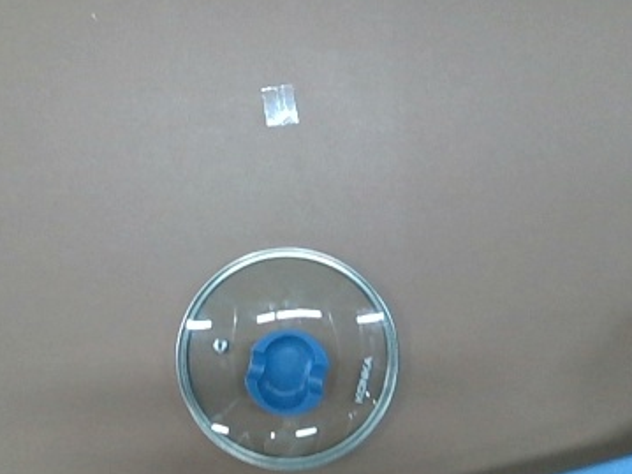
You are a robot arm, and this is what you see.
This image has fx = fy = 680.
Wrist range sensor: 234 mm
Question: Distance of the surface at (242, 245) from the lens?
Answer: It's 0.527 meters away.

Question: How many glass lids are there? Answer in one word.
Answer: One

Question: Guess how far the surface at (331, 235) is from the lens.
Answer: That's 0.532 meters.

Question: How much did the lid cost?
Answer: The photo doesn't show what the lid cost, so I can't tell.

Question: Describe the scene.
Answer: A round, clear glass lid with a metal rim and a blue knob sits on a plain brownish-grey surface. A small, shiny square piece that looks like clear tape or plastic is above it. Something blue shows at the bottom right corner.

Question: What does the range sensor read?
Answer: The wrist range sensor reads 234 mm.

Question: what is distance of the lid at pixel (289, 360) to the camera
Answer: 0.485 meters from the camera.

